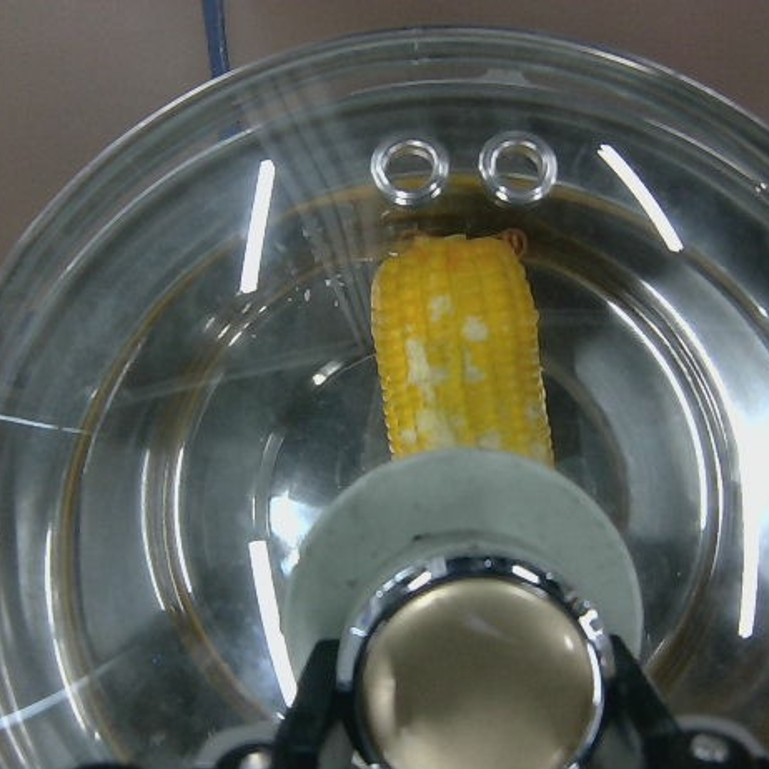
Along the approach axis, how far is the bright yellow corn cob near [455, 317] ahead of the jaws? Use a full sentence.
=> The bright yellow corn cob near [455, 317] lies ahead of the gripper tips, along the gripper axis, by 0.071 meters.
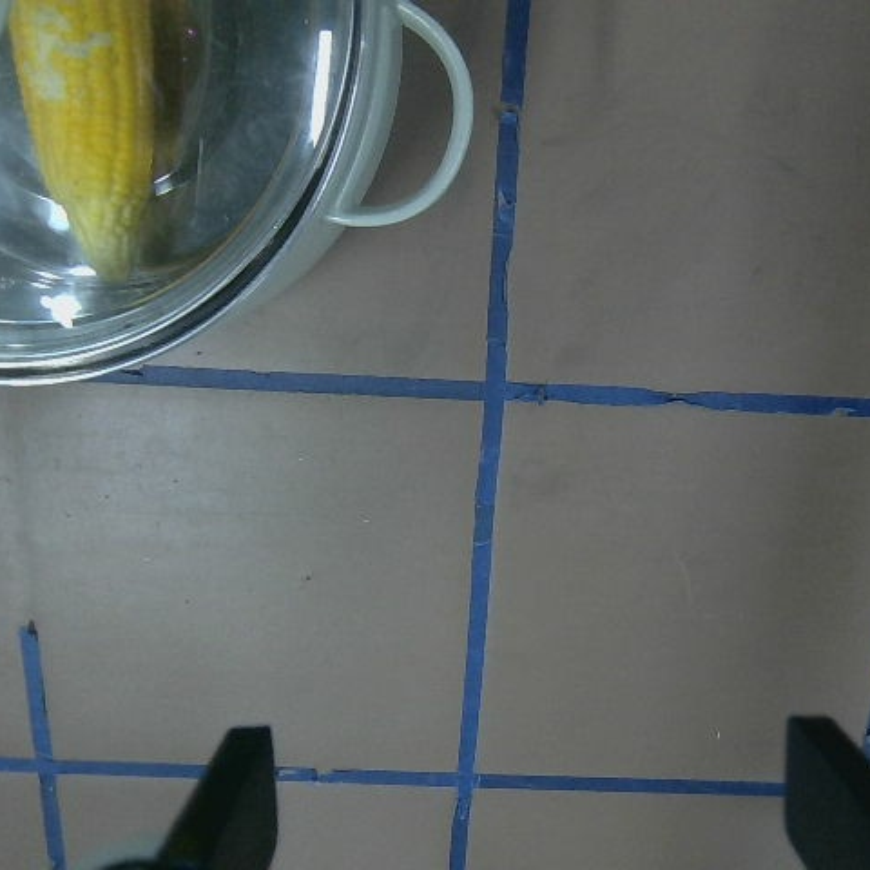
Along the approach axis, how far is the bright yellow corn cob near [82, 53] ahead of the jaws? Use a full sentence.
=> The bright yellow corn cob near [82, 53] lies ahead of the gripper tips, along the gripper axis, by 0.143 meters.
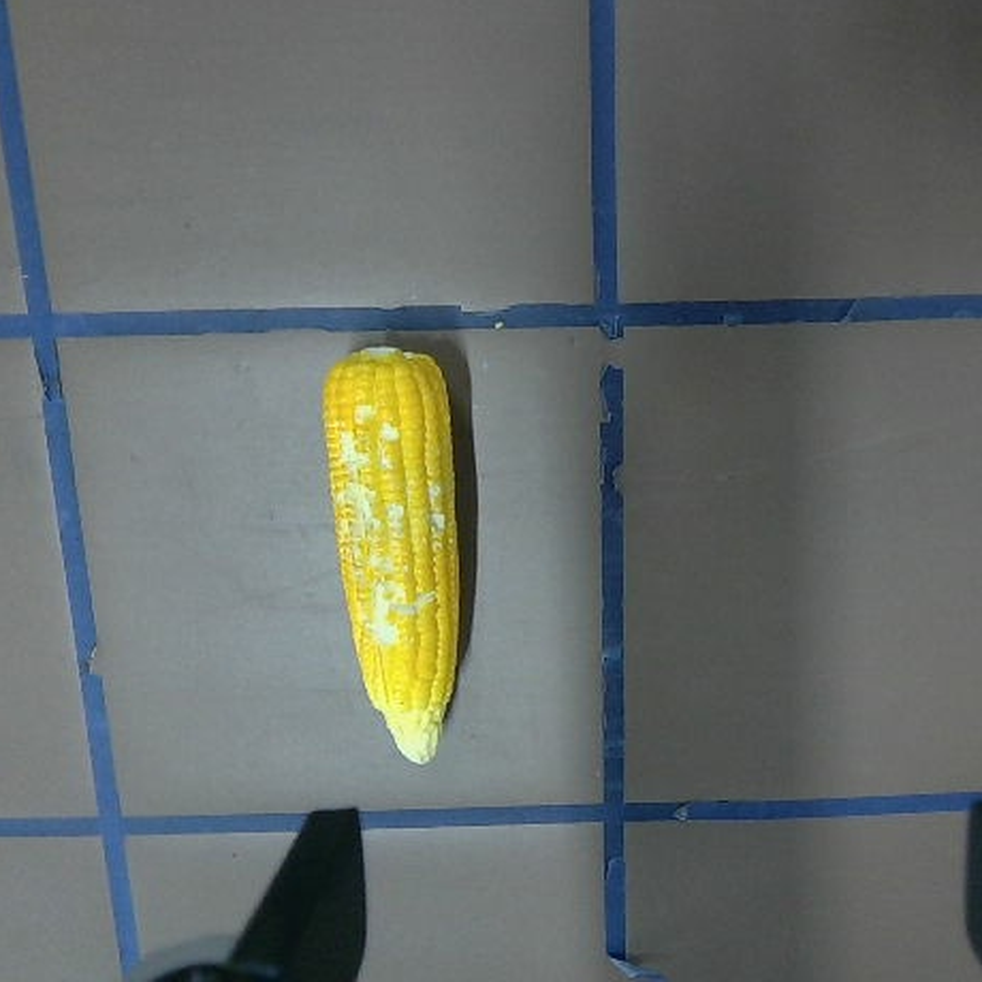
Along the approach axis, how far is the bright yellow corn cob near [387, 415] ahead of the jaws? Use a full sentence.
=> The bright yellow corn cob near [387, 415] lies ahead of the gripper tips, along the gripper axis, by 0.227 meters.
